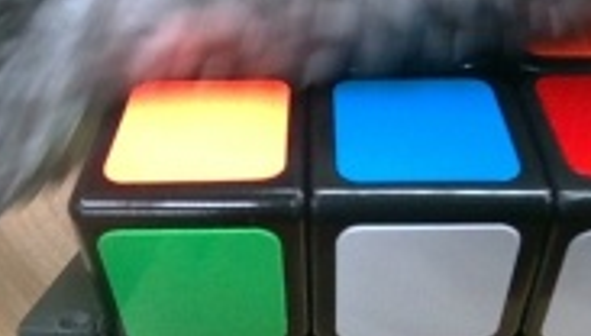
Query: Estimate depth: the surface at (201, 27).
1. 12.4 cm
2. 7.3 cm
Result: 2.
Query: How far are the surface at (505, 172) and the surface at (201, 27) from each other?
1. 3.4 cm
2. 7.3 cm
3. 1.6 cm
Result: 1.
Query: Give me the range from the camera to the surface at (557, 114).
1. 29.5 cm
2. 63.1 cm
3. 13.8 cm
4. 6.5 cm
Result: 4.
